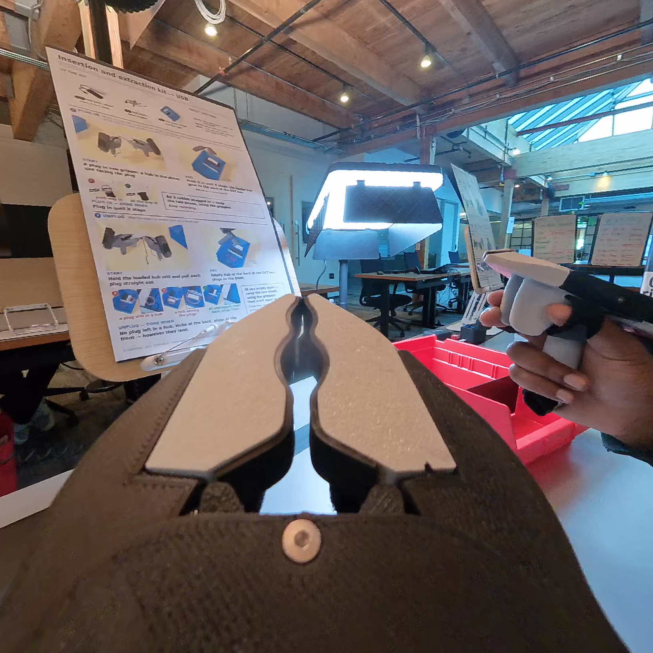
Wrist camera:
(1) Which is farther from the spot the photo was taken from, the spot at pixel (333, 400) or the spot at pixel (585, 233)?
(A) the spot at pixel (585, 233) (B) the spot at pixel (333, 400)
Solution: (A) the spot at pixel (585, 233)
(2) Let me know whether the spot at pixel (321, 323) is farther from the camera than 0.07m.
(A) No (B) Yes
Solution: (B) Yes
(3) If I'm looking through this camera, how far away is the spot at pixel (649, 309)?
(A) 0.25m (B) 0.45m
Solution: (A) 0.25m
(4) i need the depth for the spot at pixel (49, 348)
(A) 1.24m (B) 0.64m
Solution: (A) 1.24m
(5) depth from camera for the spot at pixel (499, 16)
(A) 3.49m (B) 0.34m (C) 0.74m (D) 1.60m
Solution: (A) 3.49m
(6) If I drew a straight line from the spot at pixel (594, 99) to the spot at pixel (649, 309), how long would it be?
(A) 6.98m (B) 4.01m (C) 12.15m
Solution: (A) 6.98m
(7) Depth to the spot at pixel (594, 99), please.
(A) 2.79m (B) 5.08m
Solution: (B) 5.08m
